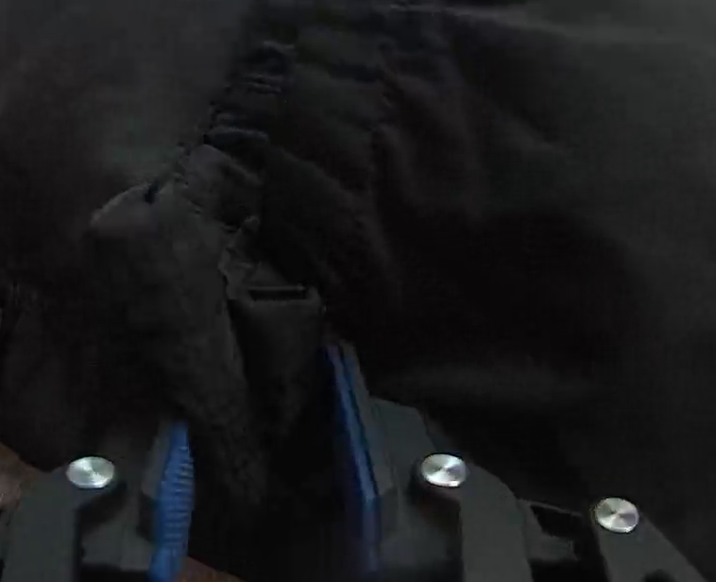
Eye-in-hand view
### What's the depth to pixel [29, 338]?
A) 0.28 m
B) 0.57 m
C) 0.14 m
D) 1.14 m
C

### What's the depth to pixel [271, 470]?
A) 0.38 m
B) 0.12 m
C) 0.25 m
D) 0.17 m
B

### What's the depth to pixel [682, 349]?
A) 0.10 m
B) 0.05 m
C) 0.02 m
A

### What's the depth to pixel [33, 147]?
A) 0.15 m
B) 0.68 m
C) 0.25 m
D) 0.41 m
A

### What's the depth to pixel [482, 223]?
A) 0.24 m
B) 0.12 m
B

